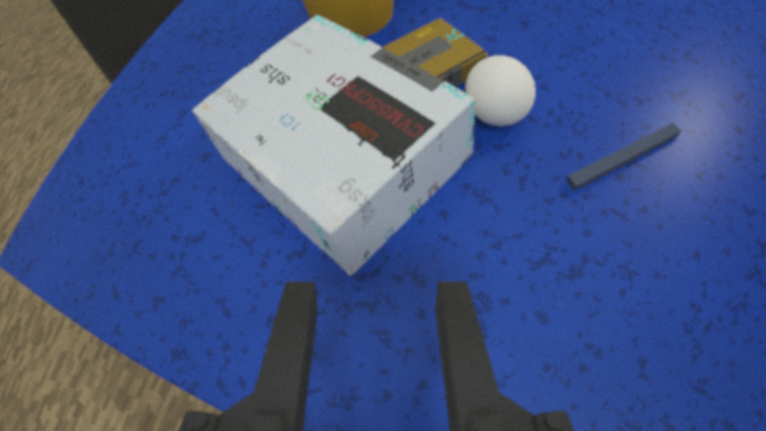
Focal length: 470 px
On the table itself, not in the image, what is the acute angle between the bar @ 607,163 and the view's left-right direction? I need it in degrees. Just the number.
24
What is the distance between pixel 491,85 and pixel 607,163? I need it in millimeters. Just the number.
83
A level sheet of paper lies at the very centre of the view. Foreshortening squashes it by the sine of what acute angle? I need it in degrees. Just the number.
60
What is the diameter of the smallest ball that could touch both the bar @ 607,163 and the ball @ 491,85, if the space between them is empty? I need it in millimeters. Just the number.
44
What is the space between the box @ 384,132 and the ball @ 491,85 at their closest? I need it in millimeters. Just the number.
16
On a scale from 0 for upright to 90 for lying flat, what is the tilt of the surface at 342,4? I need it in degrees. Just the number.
3
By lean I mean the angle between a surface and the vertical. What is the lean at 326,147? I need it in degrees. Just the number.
90
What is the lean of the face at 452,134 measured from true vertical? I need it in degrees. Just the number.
0
